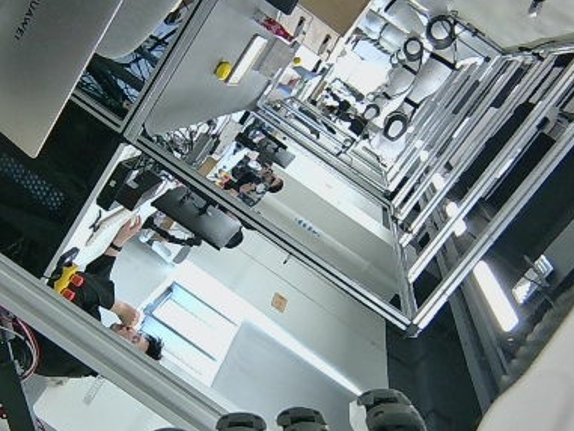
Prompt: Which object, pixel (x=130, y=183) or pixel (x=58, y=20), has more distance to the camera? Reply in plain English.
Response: Pixel (x=130, y=183) is deeper.

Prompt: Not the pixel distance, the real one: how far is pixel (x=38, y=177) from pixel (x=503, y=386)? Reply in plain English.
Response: Somewhere around 2574 mm.

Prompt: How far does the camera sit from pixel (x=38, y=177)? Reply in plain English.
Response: Approximately 2497 mm.

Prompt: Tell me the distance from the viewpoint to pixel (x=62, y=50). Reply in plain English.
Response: I'd say 921 mm.

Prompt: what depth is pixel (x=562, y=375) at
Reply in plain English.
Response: 91 mm from the camera.

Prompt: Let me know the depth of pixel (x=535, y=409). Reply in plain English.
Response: It's roughly 90 mm from the lens.

